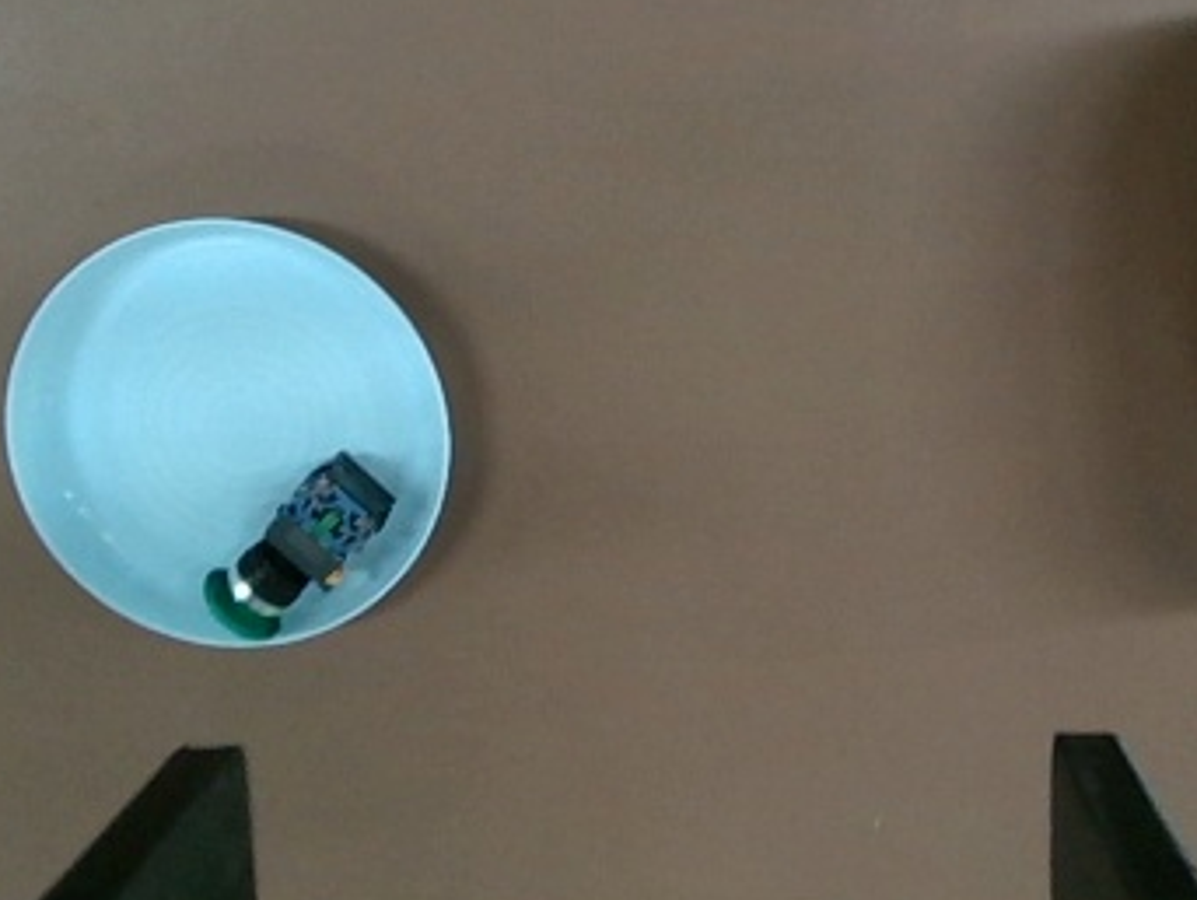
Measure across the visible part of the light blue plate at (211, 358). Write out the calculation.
Real span: about 18.4 cm
Opposite edges: (8, 434), (449, 434)
Span in the image = 449 - 8 = 441 px
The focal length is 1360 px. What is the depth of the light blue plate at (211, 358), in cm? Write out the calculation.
Depth = focal length * real span / span in the image = 1360 * 18.4 / 441 = 56.7 cm
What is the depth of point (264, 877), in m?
0.616
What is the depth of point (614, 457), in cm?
58.3
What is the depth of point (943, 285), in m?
0.571
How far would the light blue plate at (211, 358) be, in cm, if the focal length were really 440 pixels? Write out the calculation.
Depth = focal length * real span / span in the image = 440 * 18.4 / 441 = 18.4 cm
